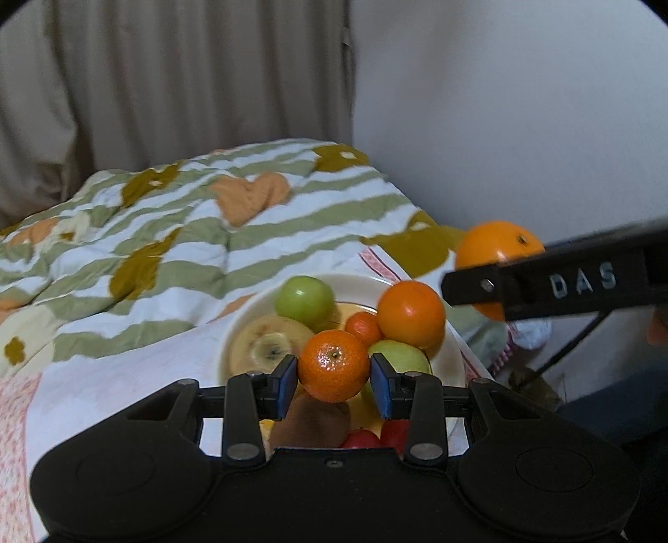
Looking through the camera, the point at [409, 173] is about 993 mm away.
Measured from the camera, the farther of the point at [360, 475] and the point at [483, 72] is the point at [483, 72].
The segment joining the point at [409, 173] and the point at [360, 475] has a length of 1065 mm.
